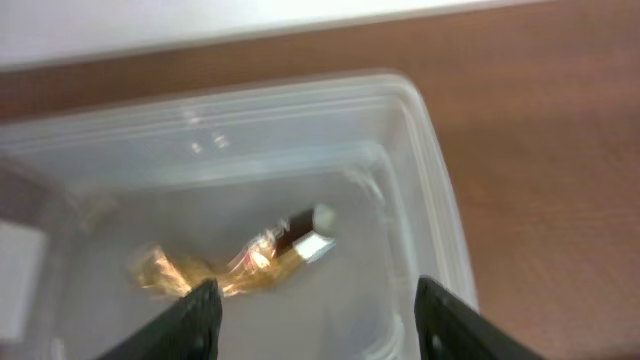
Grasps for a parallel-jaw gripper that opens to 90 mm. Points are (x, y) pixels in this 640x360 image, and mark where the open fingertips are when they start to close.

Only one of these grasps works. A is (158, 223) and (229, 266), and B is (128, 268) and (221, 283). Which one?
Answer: B

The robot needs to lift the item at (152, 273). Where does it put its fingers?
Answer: [[160, 309], [184, 246]]

